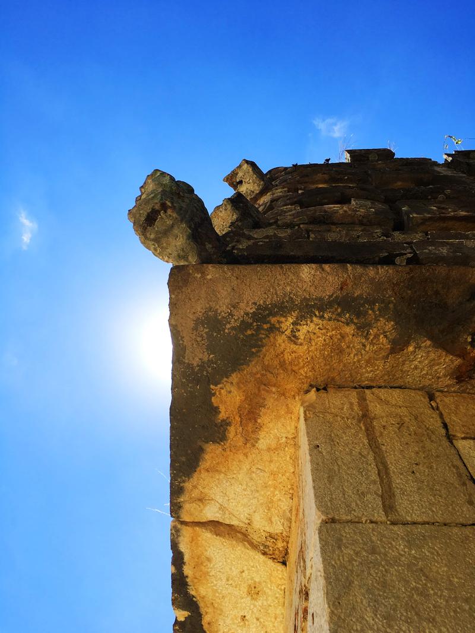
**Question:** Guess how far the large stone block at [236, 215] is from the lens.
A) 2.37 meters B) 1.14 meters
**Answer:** A)

